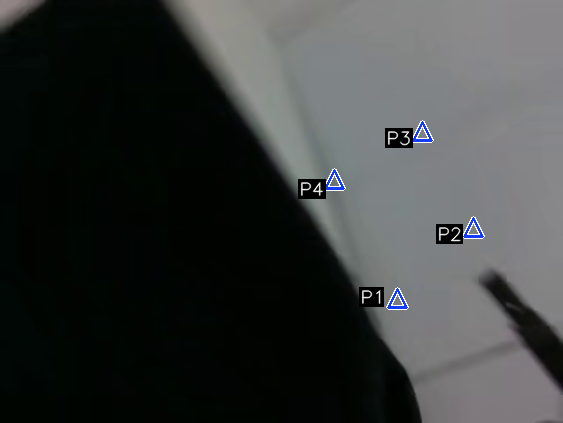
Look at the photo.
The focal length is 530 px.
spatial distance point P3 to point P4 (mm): 169
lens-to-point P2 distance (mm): 840
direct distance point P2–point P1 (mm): 163
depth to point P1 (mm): 868
